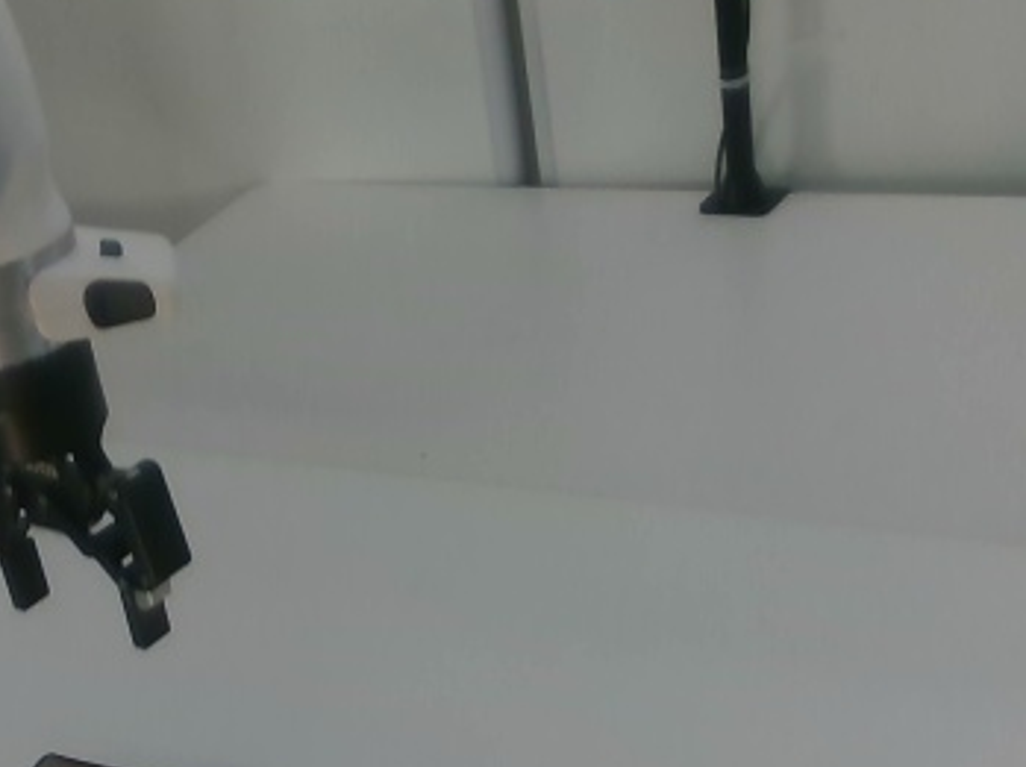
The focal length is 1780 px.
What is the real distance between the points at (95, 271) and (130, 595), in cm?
16.8
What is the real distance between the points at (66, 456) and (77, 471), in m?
0.010
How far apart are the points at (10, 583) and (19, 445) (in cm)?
12.8
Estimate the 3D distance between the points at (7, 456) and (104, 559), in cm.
7.3
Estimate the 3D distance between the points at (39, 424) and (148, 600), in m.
0.108
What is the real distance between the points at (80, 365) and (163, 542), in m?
0.096
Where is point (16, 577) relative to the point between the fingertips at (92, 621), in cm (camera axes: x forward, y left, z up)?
1.0, 4.3, 2.3
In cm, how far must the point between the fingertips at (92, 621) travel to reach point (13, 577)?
5.0
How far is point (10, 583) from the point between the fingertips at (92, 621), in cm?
5.1
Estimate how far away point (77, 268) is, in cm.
81.5
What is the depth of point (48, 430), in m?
0.851
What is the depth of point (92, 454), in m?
0.871
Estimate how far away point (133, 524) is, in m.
0.857
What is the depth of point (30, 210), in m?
0.805
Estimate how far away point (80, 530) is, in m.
0.881
